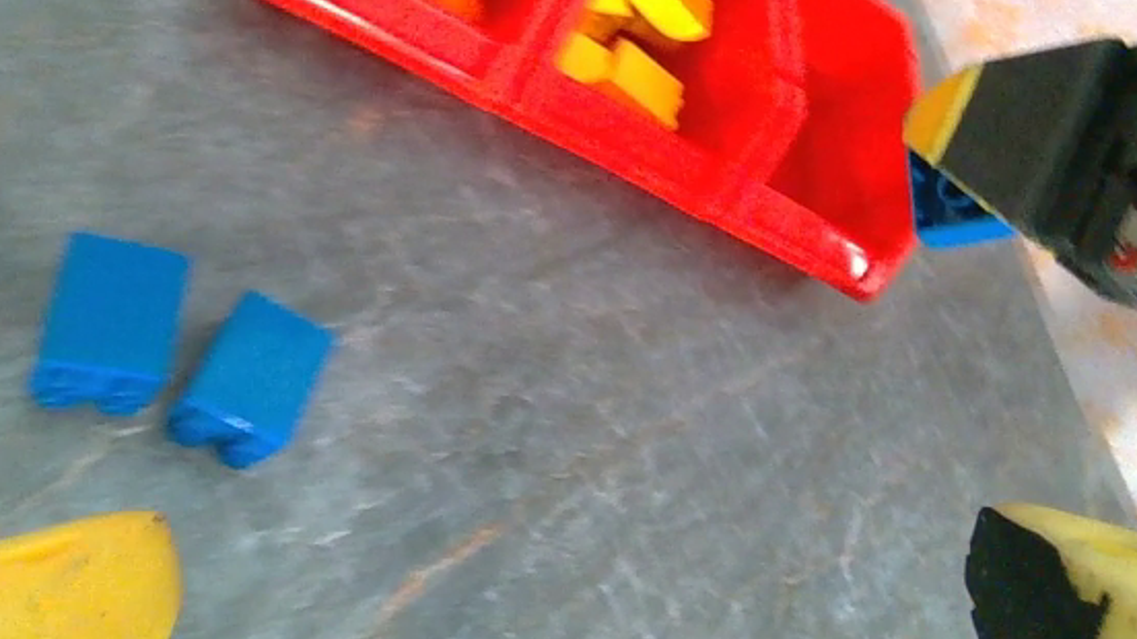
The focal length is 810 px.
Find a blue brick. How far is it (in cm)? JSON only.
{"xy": [116, 308], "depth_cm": 22.2}
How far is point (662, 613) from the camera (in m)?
0.325
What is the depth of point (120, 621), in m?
0.087
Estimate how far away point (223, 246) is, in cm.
27.9
